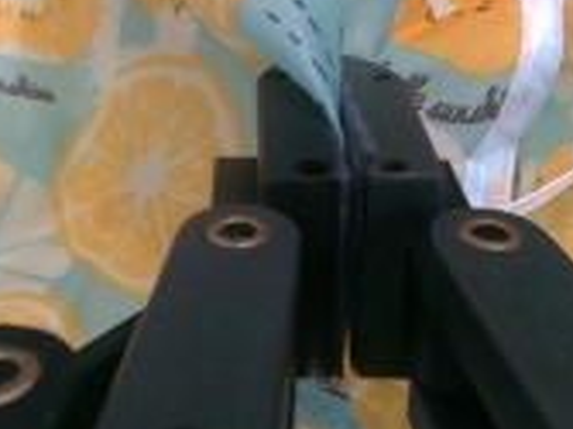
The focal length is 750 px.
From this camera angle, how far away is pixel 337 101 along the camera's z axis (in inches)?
4.03

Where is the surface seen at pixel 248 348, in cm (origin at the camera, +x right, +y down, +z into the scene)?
(-0.3, 1.1, 6.3)

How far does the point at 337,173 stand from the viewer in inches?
3.47

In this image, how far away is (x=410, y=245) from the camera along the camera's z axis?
86mm

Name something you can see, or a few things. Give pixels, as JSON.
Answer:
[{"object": "fabric", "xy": [111, 5]}]

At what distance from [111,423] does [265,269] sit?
2.3cm

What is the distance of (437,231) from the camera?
79mm

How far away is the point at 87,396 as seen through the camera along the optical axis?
0.066 m

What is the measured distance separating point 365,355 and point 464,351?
0.076ft

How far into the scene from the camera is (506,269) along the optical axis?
0.074m

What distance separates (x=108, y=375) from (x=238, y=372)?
1.6 centimetres

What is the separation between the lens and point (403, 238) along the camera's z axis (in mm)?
88

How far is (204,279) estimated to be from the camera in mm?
72

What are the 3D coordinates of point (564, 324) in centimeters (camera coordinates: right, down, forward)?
(2.4, 0.9, 6.6)
